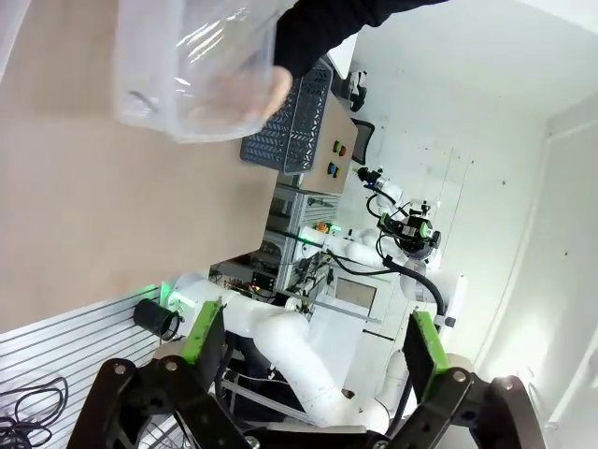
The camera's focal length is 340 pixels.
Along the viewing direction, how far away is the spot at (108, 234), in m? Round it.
0.50 m.
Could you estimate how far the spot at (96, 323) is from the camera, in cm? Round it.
68 cm.
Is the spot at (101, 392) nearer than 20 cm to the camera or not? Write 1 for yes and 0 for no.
1
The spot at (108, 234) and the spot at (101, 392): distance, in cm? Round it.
49 cm.
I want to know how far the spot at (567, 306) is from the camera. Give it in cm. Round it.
211 cm.
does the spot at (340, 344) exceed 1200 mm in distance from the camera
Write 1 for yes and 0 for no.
1
